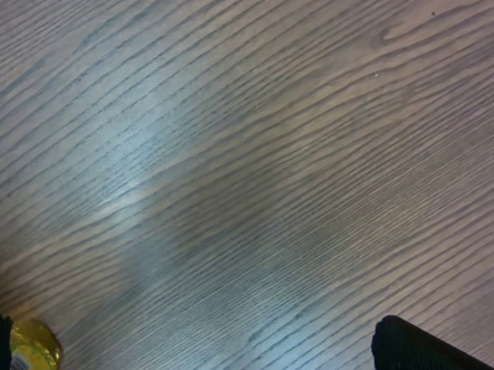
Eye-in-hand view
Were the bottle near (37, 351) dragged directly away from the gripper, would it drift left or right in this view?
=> Left.
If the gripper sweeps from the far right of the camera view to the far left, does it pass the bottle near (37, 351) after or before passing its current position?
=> After.
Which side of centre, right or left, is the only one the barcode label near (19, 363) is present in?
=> Left.
